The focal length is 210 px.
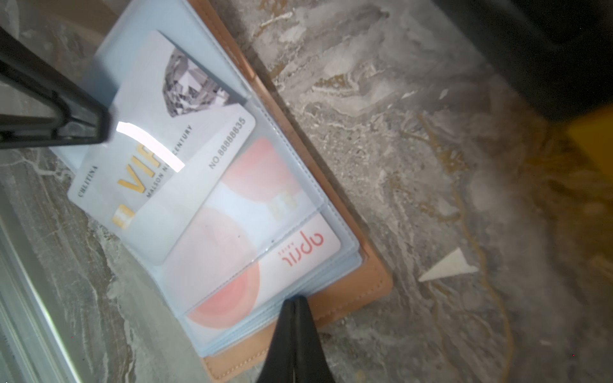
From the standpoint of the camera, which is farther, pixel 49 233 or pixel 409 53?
pixel 49 233

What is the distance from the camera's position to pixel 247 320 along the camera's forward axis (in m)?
0.10

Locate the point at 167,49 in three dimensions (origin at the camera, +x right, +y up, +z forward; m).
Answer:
(-0.052, 0.053, 0.087)

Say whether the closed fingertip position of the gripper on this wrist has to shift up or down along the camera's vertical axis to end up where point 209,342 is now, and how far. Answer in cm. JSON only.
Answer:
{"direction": "down", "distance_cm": 2.0}

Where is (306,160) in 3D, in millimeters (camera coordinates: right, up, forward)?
(5, 11, 91)

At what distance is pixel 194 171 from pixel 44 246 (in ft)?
0.51

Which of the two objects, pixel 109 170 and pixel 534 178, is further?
pixel 109 170

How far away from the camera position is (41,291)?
0.16m

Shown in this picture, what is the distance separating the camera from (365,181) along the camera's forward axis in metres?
0.09

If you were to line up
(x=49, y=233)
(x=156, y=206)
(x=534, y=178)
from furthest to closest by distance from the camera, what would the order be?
(x=49, y=233) → (x=156, y=206) → (x=534, y=178)

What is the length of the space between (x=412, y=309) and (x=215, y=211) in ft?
0.30

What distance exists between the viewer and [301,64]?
0.312ft

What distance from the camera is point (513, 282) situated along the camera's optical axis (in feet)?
0.26

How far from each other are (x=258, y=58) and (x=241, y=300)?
104 mm

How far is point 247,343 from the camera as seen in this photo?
103 millimetres

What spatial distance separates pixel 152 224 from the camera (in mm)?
102

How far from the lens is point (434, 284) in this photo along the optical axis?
0.09 meters

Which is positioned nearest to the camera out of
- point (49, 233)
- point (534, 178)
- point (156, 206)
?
point (534, 178)

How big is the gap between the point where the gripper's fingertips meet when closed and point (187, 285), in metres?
0.05

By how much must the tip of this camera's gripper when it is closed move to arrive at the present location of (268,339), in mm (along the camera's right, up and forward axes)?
(-12, -14, 4)

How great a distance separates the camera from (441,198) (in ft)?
0.27

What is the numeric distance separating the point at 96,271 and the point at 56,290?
4.6 cm

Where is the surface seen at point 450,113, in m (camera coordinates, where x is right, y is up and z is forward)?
(0.059, 0.027, 0.080)

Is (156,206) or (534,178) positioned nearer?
(534,178)

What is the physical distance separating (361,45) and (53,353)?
0.27 m

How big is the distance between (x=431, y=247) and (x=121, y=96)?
0.14 meters

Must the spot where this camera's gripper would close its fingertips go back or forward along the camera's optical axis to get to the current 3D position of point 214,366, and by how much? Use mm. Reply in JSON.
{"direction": "forward", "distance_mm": 20}
